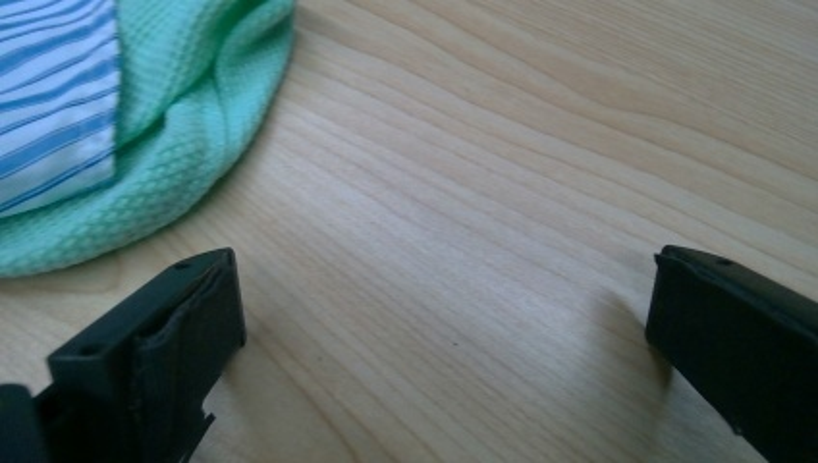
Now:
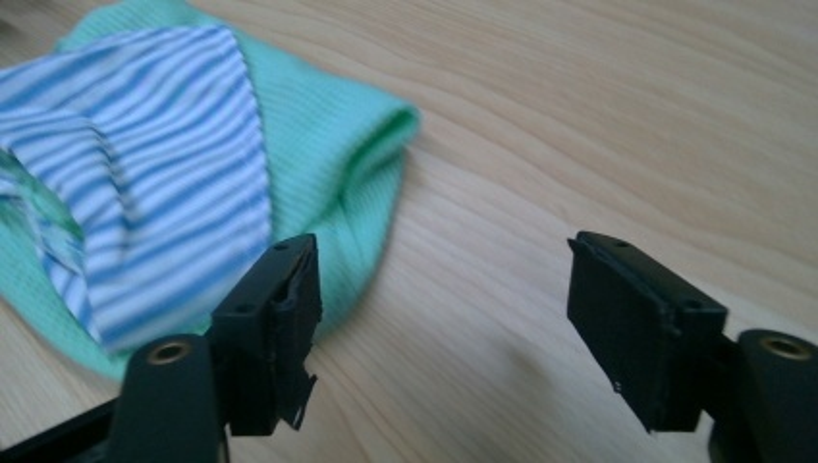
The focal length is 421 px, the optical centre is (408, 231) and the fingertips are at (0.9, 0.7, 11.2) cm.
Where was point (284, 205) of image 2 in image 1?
[138, 81]
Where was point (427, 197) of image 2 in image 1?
[316, 80]
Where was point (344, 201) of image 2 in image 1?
[216, 80]
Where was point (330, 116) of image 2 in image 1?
out of view
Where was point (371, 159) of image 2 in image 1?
[244, 28]
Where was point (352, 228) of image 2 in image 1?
[223, 109]
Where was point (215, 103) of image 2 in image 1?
out of view
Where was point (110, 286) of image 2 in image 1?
out of view
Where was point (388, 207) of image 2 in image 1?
[268, 88]
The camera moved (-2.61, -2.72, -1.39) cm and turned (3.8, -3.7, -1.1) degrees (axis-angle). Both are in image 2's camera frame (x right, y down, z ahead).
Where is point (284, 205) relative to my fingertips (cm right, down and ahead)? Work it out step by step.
Same point in image 1: (138, 81)
Lens distortion: small
With the camera's turn undone = (138, 81) rotated by (-3.8, 3.7, 1.1) degrees = (182, 112)
Parallax in x = 182 - 284 = -102 px
Pixels from centre = 182 - 408 = -226 px
Depth = (focal length · move right - pixels from centre · move ahead) / parallax = (421 · (-2.61) - (-226) · (-1.39)) / (-102) = (-1098.81 - 314.14) / (-102) = -1412.95 / (-102) = 13.9 cm
Right of the camera = (x - centre x) · depth / focal length = (284 - 408) · 13.9 / 421 = -4.1 cm
Down from the camera = (y - centre y) · depth / focal length = (205 - 231) · 13.9 / 421 = -0.9 cm
From the fingertips = (right, down, depth) - fingertips = (-4.1, -0.9, 13.9) - (0.9, 0.7, 11.2) = (-5.0, -1.6, 2.7) cm
Between the fingers? no
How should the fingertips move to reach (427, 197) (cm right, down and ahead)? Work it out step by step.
Same point in image 1: (316, 80)
Lens distortion: small
With the camera's turn undone = (316, 80) rotated by (-3.8, 3.7, 1.1) degrees = (348, 111)
Parallax in y = 111 - 197 = -86 px
Pixels from centre = 111 - 231 = -120 px
Depth = (focal length · move down - pixels from centre · move ahead) / parallax = (421 · (-2.72) - (-120) · (-1.39)) / (-86) = (-1145.12 - 166.8) / (-86) = -1311.92 / (-86) = 15.3 cm
Right of the camera = (x - centre x) · depth / focal length = (427 - 408) · 15.3 / 421 = 0.7 cm
Down from the camera = (y - centre y) · depth / focal length = (197 - 231) · 15.3 / 421 = -1.2 cm
From the fingertips = (right, down, depth) - fingertips = (0.7, -1.2, 15.3) - (0.9, 0.7, 11.2) = (-0.2, -1.9, 4.1) cm
Between the fingers? no
